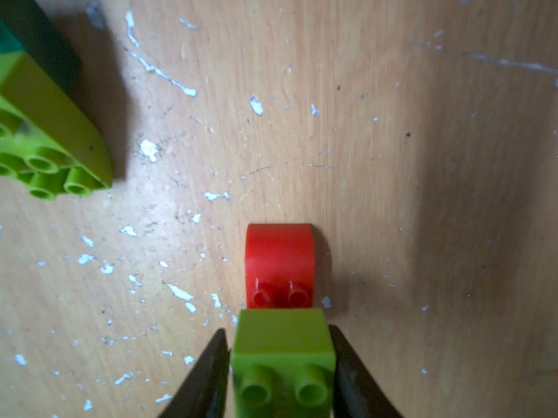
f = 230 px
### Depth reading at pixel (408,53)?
10.0 cm.

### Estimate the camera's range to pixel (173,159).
10.8 cm.

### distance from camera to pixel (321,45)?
9.7 cm.

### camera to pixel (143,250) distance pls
12.1 cm.

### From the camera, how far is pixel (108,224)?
11.7 cm.

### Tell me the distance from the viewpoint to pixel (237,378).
7.1 cm.

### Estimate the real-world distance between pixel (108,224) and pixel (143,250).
2.1 cm.

